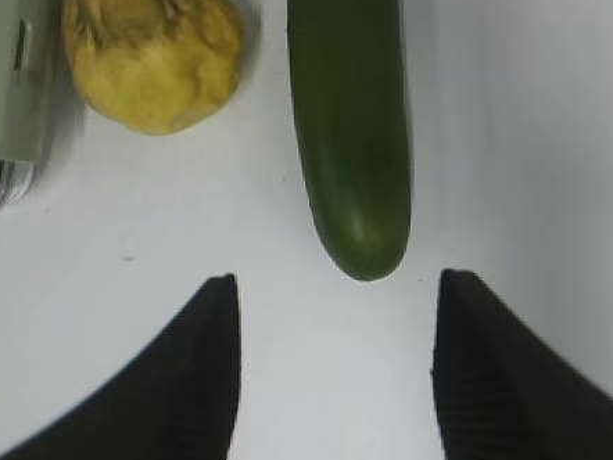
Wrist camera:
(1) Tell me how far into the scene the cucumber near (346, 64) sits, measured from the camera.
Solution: 252 mm
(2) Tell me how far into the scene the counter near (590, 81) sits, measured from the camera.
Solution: 285 mm
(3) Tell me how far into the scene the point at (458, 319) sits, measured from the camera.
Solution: 102 mm
